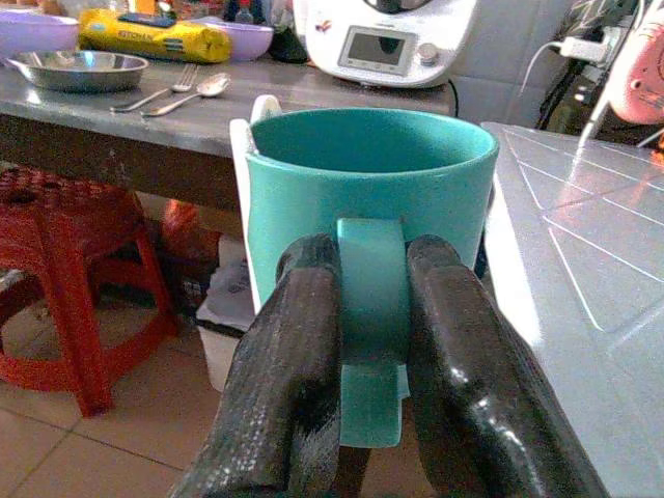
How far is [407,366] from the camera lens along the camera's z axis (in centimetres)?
8.5

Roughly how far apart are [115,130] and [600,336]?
463 millimetres

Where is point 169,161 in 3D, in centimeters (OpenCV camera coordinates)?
(-18.4, -9.3, 47.8)

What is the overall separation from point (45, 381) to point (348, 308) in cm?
107.6

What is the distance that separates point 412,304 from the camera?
0.260 feet

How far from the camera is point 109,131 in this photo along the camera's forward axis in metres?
0.447

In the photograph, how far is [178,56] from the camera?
0.763 m

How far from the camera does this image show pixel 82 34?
0.754 metres

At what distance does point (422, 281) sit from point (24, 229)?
891 millimetres

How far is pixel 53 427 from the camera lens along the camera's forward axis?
0.897 m

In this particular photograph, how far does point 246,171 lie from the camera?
0.364ft

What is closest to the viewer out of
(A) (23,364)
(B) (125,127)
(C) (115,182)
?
(B) (125,127)

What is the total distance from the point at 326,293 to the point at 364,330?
15 millimetres

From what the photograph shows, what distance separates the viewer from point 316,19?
2.504 ft

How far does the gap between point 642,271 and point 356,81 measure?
58.9 cm

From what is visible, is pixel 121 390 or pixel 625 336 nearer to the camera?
pixel 625 336

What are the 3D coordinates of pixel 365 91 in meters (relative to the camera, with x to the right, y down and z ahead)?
(0.057, -0.259, 0.722)

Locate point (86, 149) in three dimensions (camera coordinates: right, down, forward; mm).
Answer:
(-297, -113, 508)

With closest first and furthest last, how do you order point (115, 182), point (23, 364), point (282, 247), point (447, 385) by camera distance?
point (447, 385) → point (282, 247) → point (115, 182) → point (23, 364)

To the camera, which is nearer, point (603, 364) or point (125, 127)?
point (603, 364)

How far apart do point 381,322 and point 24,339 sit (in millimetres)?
1290

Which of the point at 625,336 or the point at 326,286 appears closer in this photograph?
the point at 326,286

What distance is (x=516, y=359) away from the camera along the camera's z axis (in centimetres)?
6.1
